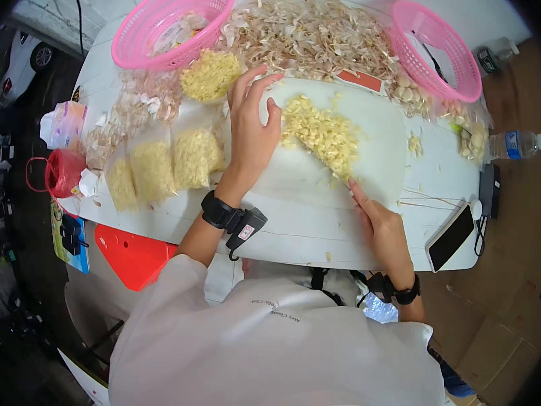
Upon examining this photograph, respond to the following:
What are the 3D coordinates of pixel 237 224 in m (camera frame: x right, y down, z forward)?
(-0.048, 0.031, 0.298)

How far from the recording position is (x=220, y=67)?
0.858ft

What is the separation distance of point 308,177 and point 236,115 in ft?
0.49

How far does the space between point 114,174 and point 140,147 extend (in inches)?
3.02

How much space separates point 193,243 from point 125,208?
0.15 m

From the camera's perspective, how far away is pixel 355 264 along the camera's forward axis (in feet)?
1.10

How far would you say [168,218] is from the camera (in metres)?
0.34

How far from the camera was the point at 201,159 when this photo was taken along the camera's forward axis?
0.29 metres

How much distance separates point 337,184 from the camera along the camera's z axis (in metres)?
0.32

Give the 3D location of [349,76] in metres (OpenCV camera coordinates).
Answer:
(0.142, -0.221, 0.297)

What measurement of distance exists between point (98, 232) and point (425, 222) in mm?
1001

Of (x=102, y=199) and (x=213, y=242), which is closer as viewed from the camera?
(x=213, y=242)

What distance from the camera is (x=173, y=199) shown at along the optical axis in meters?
0.34

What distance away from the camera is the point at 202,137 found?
0.963ft

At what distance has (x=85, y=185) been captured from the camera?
1.020ft

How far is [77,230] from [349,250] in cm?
106.0

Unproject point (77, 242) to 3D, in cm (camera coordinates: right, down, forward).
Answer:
(-91.2, 19.0, 64.9)

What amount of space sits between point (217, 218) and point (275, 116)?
0.16 m

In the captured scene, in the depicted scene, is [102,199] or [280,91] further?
[102,199]

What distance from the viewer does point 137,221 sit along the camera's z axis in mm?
346
